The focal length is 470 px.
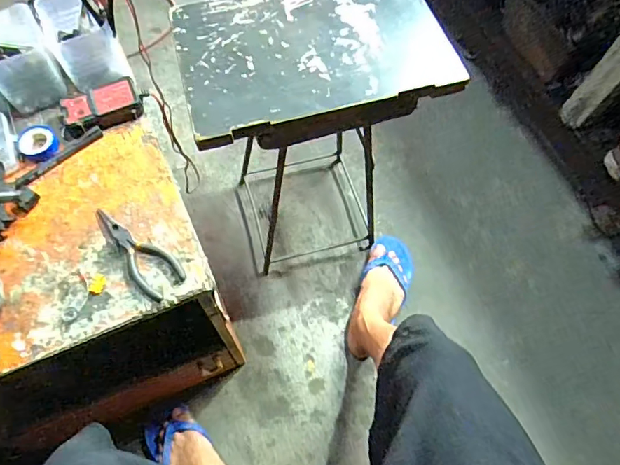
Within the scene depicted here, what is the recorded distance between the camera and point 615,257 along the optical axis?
46.07 inches

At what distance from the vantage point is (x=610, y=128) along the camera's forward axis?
3.800 ft

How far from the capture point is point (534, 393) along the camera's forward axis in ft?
3.41

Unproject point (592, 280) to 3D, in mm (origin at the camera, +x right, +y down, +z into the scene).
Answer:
(657, 112, 1161)

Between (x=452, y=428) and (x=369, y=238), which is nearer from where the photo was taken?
(x=452, y=428)

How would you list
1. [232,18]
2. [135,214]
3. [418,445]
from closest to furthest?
[418,445]
[135,214]
[232,18]

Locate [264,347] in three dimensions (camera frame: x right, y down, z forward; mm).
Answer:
(-100, 251, 1026)

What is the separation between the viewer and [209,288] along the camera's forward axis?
0.57 meters

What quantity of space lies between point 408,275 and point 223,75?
2.049 feet

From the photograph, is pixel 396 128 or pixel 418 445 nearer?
pixel 418 445

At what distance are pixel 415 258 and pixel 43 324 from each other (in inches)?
33.29

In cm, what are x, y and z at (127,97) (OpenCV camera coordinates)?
(-26.2, -19.3, 65.9)

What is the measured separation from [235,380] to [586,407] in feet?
2.39

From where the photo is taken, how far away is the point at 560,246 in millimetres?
1197

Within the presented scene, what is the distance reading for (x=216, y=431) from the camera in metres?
0.94

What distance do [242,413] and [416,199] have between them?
66.6 cm

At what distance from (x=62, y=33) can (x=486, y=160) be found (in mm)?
1057

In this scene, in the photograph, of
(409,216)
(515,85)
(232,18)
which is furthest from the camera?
(515,85)

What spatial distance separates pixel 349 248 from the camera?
114.3 cm

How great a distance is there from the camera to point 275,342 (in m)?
1.03

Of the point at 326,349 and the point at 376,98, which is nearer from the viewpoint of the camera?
the point at 376,98

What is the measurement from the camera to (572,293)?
113.6 centimetres

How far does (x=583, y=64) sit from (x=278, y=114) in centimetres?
89.7
